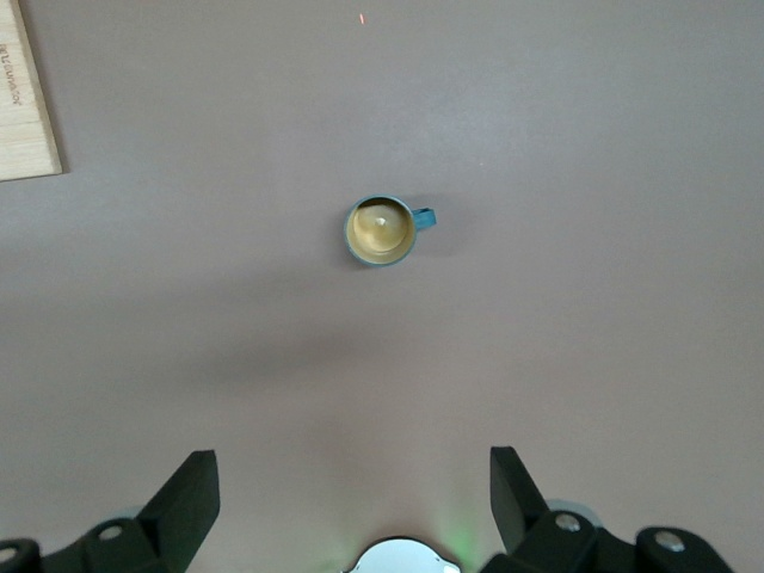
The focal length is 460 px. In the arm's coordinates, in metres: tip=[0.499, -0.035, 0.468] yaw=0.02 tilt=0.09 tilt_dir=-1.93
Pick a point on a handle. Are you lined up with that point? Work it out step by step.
Handle: at (425, 220)
Where the gripper would land: (384, 264)
Error right in the picture ≈ 0.052 m
Error up in the picture ≈ 0.061 m
Picture right, in the arm's axes = (cos(yaw), sin(yaw)) = (cos(0.02), sin(0.02)) = (1.000, 0.020)
Picture up, in the arm's axes = (-sin(yaw), cos(yaw)) = (-0.020, 1.000)
Move = error right · picture right + error up · picture up = 0.052 · (1.000, 0.020) + 0.061 · (-0.020, 1.000) = (0.051, 0.062) m
New position = tip + move = (0.499, -0.035) + (0.051, 0.062) = (0.550, 0.027) m
Length of the move = √(0.051² + 0.062²) = 0.080 m
Lined up (within 0.02 m)? 0.080 ≥ 0.02, so no
